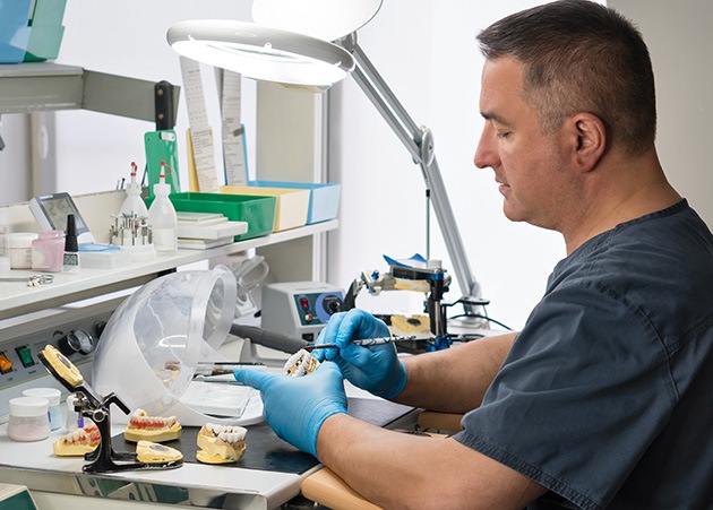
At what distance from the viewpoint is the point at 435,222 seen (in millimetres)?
3584

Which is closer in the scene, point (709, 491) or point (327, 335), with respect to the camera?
point (709, 491)

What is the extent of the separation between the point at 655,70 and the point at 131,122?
1.46 metres

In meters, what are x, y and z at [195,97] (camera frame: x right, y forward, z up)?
(-0.39, 2.54, 0.38)

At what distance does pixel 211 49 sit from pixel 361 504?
2.74 ft

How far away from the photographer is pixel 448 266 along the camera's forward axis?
11.8 ft

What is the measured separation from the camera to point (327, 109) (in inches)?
141

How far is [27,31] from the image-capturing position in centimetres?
225

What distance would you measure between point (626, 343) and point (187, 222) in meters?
1.21

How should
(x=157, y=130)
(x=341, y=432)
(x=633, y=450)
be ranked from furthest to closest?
(x=157, y=130) > (x=341, y=432) > (x=633, y=450)

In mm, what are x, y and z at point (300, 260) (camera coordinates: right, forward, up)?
(-156, 2918, -16)

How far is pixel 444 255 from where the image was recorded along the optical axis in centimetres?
360

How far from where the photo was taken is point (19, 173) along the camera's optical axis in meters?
2.67

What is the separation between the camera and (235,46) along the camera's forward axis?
69.4 inches

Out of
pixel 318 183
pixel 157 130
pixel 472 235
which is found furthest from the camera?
pixel 472 235

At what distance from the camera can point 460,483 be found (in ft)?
4.32

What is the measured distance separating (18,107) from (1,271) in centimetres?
48

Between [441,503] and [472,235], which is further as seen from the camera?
[472,235]

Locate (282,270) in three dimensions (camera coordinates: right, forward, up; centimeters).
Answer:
(-21, 294, -4)

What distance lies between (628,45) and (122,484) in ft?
3.11

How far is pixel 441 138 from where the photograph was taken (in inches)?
139

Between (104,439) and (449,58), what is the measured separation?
2.26 metres

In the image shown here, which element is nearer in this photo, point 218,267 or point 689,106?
point 218,267
